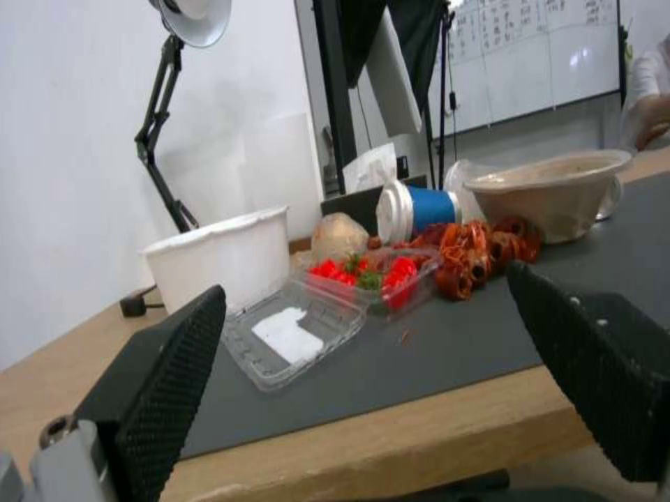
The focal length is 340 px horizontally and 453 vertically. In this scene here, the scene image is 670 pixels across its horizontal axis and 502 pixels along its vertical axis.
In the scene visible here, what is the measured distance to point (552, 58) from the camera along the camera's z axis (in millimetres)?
2455

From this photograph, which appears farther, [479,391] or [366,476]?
[479,391]

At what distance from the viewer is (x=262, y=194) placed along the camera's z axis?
760 mm

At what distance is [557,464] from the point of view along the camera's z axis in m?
1.113

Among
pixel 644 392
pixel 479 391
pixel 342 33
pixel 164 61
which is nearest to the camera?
pixel 644 392

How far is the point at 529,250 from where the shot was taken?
372 mm

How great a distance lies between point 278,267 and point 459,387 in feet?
1.056

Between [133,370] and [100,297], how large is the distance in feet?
2.953

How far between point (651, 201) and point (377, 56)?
1.092 meters

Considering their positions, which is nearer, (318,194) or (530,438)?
(530,438)

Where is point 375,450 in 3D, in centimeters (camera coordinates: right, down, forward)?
(2.1, 7.9, 18.8)

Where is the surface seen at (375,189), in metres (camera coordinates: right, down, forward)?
(0.077, -0.107, 0.693)

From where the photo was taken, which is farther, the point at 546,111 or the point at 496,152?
the point at 496,152

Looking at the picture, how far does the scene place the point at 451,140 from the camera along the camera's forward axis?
282.5cm

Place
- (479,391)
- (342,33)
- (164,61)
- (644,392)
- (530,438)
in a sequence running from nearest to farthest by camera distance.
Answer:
(644,392) < (530,438) < (479,391) < (164,61) < (342,33)

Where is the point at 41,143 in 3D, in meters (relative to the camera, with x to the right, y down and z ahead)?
(-0.668, -0.200, 0.750)

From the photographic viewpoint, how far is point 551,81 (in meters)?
2.479

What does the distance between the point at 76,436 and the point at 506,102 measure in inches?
114.19

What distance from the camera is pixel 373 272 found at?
38.7 centimetres

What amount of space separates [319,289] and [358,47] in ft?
3.102

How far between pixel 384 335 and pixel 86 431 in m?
0.256

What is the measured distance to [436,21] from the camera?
4.458 feet

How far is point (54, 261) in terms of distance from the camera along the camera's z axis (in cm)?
78.8
